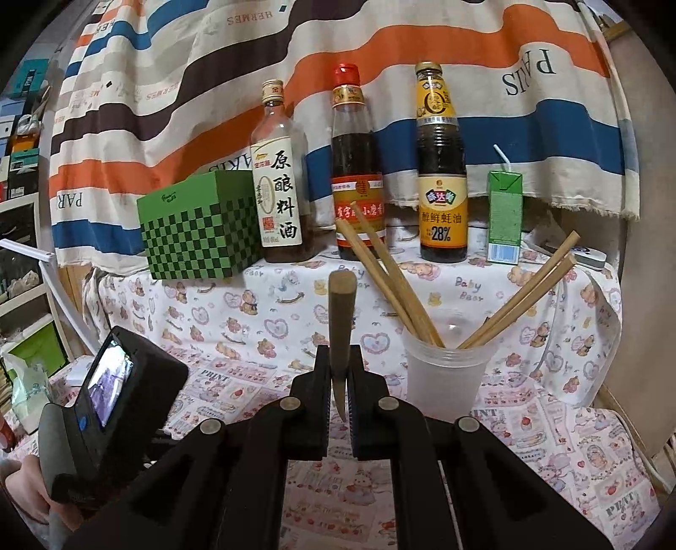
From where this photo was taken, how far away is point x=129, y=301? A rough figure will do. about 42 centimetres
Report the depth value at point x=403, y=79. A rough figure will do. about 24 centimetres
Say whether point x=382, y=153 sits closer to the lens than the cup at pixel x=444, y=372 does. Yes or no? no
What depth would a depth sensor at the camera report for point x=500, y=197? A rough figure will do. about 24 centimetres
